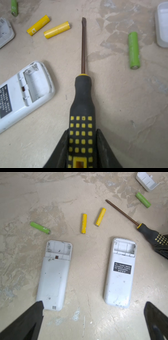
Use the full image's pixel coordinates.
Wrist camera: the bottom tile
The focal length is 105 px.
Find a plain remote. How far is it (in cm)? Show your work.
Pixel: (53, 275)
Endpoints: (40, 273), (67, 277)
Size in pixels = sqrt((67 - 40)**2 + (277 - 273)**2) = 27 px
Real size ~ 5.4 cm
Distance = focal length * real size / size in pixels = 105 * 5.4 / 27 = 21.0 cm
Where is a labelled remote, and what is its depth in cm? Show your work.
Pixel: (119, 270)
Endpoints: (107, 270), (133, 274)
Size in pixels = sqrt((133 - 107)**2 + (274 - 270)**2) = 26 px
Real size ~ 5.4 cm
Distance = focal length * real size / size in pixels = 105 * 5.4 / 26 = 21.8 cm
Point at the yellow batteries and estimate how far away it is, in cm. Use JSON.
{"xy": [83, 223], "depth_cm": 23.7}
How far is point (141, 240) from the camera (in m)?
0.251
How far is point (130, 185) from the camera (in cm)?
26.9
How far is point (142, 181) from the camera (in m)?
0.259
